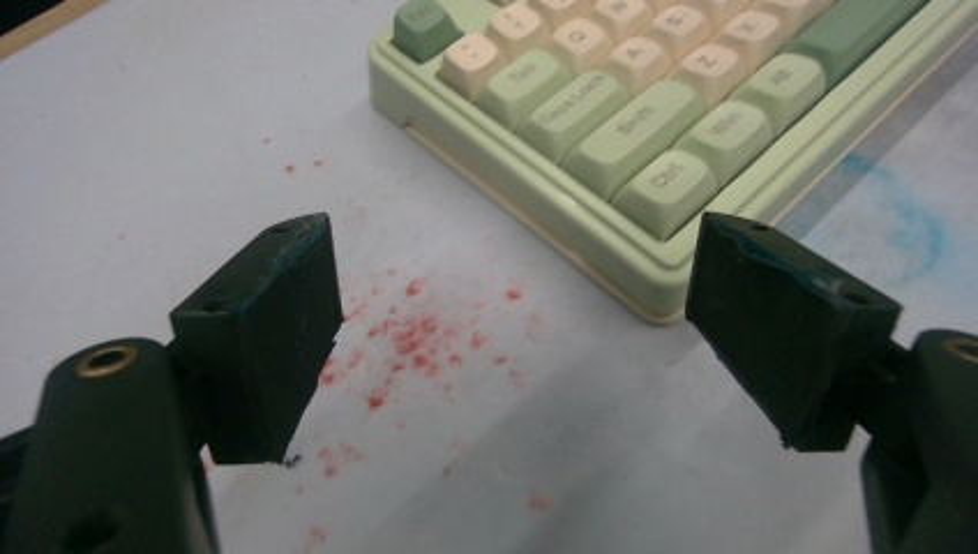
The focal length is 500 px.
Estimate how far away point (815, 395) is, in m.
0.076
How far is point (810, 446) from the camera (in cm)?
7.9
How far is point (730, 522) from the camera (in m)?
0.111
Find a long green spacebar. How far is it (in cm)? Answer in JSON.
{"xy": [840, 40], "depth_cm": 14.0}
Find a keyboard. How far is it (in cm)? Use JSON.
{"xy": [630, 114], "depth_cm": 13.9}
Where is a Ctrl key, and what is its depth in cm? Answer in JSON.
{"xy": [660, 199], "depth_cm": 12.3}
